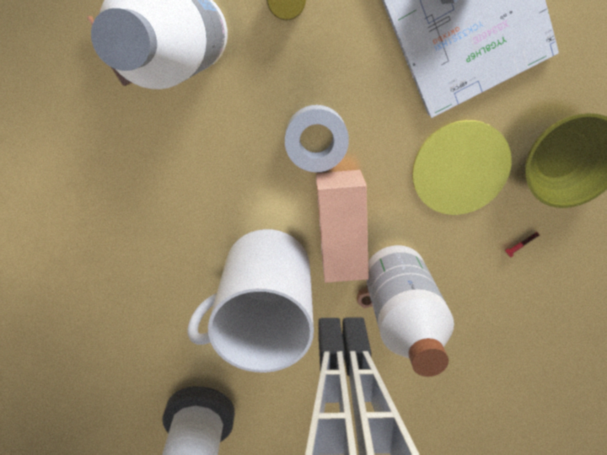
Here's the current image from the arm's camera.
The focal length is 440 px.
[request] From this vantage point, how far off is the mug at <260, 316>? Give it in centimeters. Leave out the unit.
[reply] 47
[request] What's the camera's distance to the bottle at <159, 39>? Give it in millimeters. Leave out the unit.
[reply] 244
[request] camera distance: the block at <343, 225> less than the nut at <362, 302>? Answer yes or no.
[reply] yes
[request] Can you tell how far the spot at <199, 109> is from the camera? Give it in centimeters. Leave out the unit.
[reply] 40
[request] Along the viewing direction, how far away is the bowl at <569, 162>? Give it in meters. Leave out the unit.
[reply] 0.43
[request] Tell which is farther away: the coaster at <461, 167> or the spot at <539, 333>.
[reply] spot at <539, 333>
